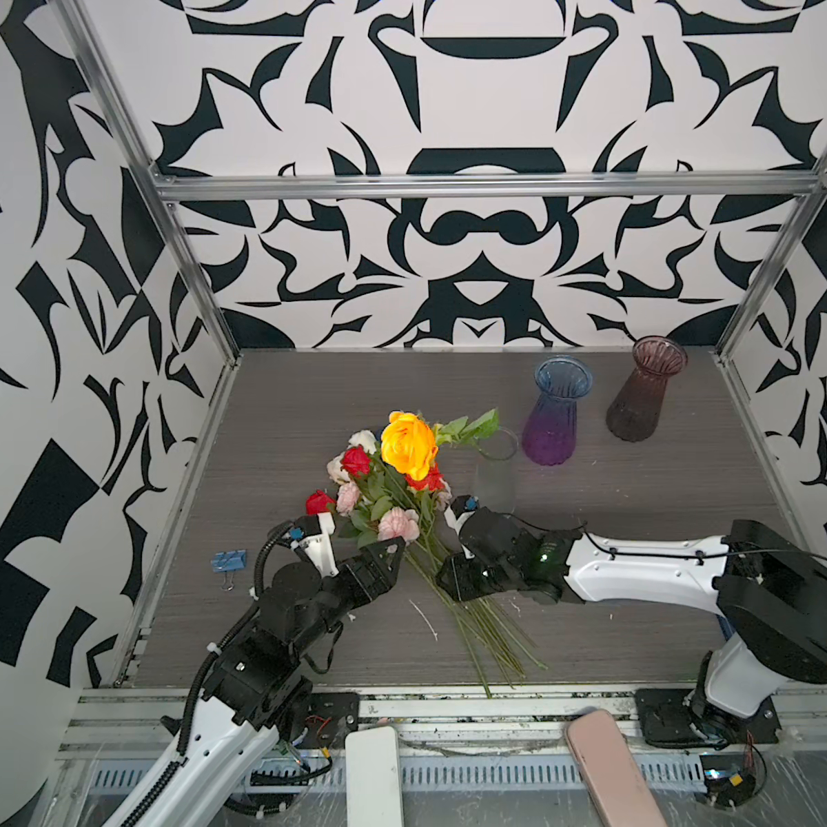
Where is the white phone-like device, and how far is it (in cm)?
(372, 754), 67.5 cm
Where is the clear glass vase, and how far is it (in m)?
(495, 473), 0.885 m
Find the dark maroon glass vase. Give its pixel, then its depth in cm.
(633, 411), 102.2 cm
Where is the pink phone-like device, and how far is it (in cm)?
(595, 739), 71.8 cm
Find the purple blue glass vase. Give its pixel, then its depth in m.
(562, 381), 0.938 m
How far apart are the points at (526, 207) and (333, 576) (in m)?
0.756
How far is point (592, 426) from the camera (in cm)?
108.0
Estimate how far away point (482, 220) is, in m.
1.044
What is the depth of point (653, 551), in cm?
53.7
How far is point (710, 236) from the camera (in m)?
1.066
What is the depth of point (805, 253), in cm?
102.5
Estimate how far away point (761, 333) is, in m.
1.160
